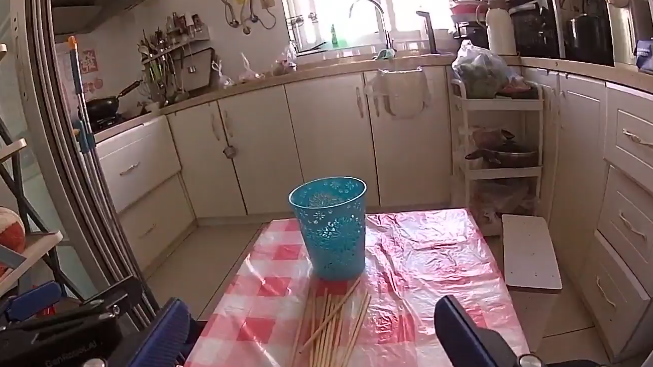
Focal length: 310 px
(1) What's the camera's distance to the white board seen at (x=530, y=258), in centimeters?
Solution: 70.1 cm
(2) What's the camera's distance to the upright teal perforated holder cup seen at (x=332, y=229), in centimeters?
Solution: 50.1 cm
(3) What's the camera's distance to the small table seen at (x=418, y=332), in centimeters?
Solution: 41.0 cm
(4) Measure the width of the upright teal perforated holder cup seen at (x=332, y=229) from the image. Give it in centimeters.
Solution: 11.3 cm
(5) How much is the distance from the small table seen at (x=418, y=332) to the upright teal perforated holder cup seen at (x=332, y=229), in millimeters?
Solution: 212 mm
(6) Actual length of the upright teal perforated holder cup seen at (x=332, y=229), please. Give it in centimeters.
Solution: 19.5 cm
